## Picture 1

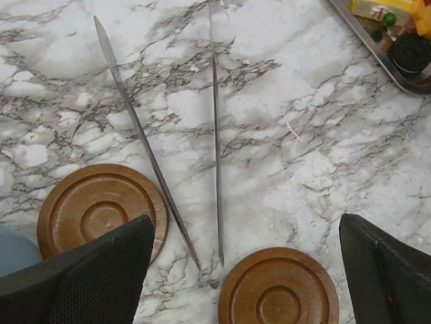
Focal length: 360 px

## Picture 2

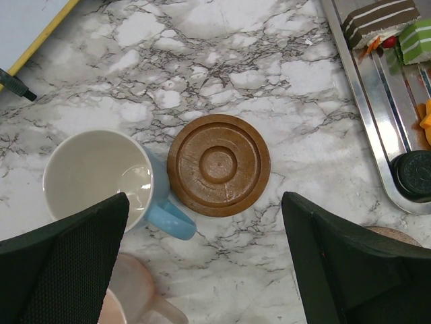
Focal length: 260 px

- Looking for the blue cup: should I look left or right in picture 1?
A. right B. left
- B
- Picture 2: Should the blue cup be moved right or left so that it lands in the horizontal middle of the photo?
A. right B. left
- A
